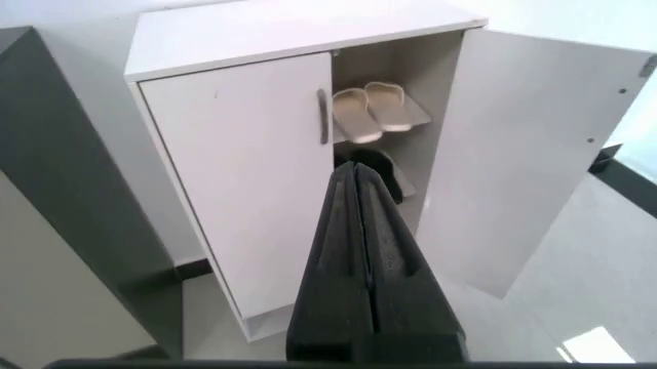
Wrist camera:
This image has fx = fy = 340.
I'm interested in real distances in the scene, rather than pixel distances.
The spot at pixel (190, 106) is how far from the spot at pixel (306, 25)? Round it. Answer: 21cm
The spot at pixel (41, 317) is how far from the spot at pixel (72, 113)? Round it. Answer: 39cm
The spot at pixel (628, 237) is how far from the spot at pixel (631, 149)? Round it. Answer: 57cm
